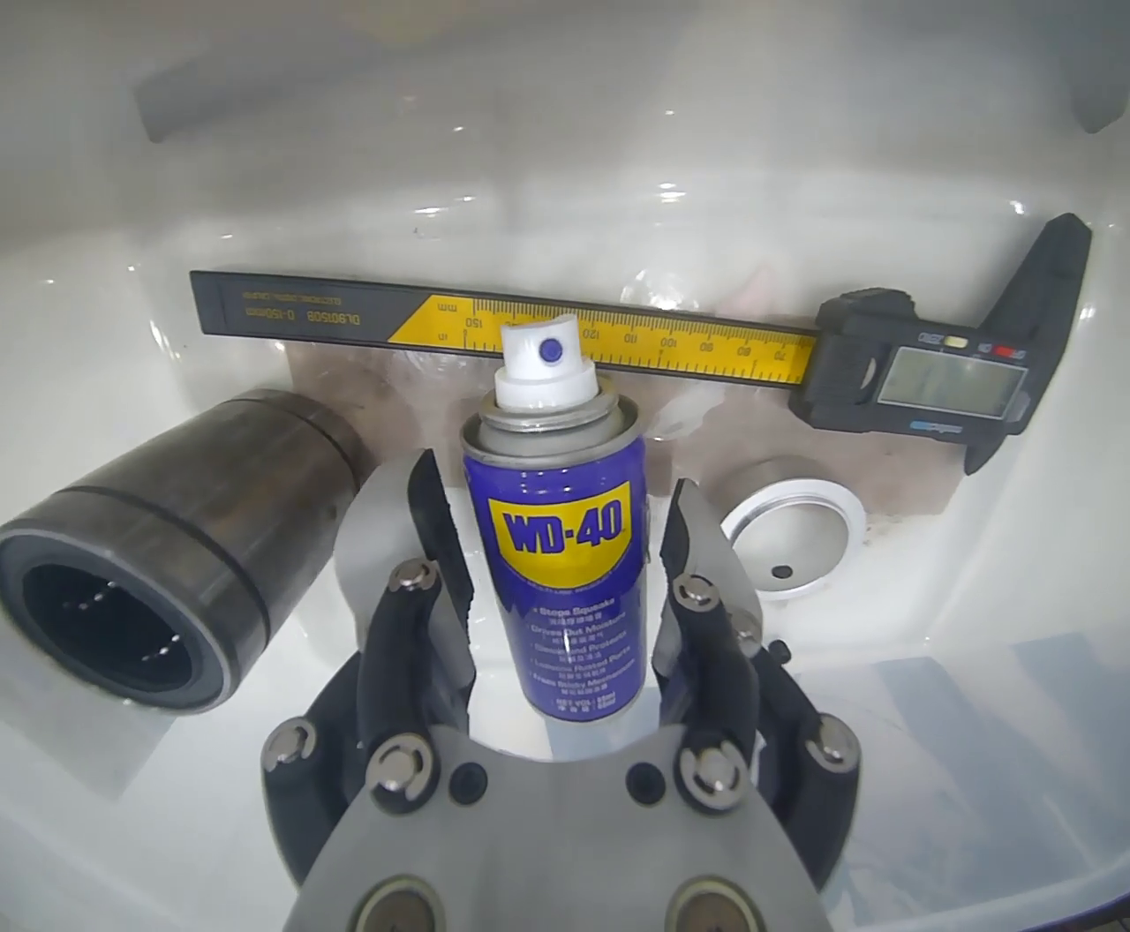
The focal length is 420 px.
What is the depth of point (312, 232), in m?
0.101
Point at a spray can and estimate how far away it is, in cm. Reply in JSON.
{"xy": [558, 547], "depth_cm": 9.7}
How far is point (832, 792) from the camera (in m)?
0.063
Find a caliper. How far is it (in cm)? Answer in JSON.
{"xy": [618, 342], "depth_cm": 10.9}
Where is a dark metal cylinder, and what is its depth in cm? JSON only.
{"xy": [170, 547], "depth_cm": 7.0}
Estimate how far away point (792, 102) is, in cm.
8.9
